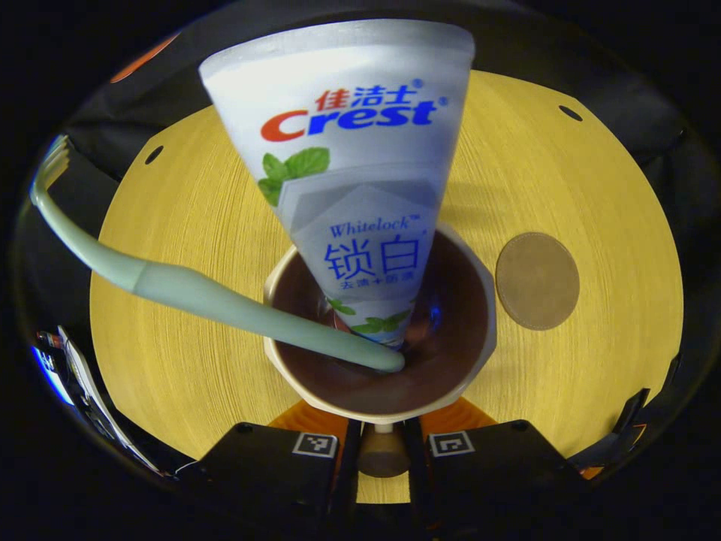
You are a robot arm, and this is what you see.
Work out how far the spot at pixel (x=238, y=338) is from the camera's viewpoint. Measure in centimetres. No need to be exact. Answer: 29 centimetres
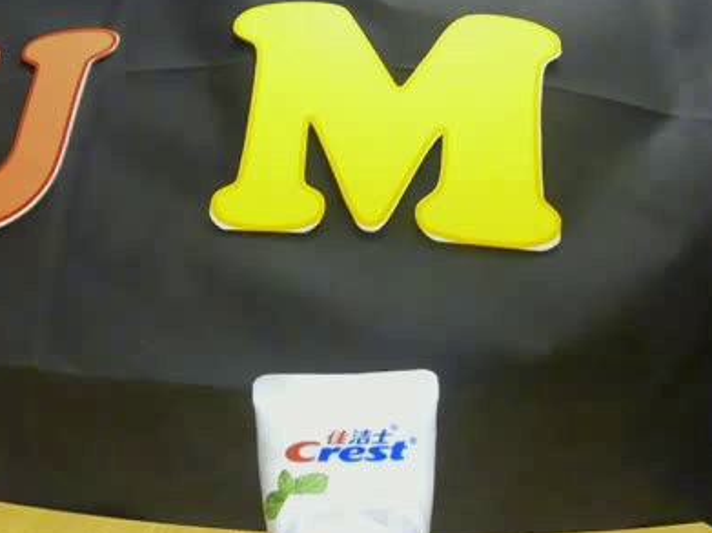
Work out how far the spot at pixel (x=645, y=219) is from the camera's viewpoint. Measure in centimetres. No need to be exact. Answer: 58 centimetres
